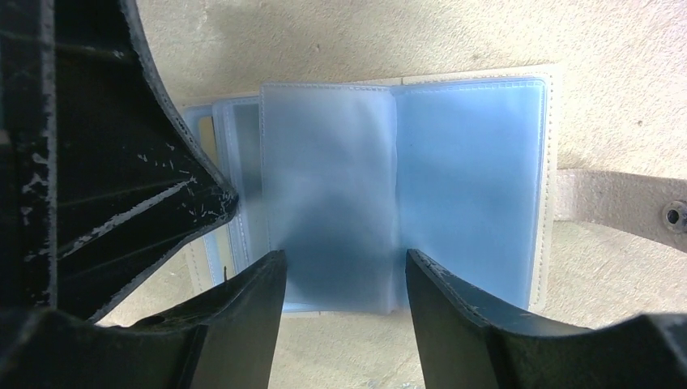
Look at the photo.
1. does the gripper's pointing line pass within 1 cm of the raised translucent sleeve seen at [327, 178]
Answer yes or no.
no
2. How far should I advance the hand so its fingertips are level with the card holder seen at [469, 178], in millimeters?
Roughly 18 mm.
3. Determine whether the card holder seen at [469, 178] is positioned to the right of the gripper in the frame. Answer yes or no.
yes
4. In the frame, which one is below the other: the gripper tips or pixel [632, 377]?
Pixel [632, 377].
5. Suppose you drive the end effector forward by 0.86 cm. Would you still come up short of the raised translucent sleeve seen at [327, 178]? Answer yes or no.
yes
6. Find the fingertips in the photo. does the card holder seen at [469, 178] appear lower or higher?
Higher.
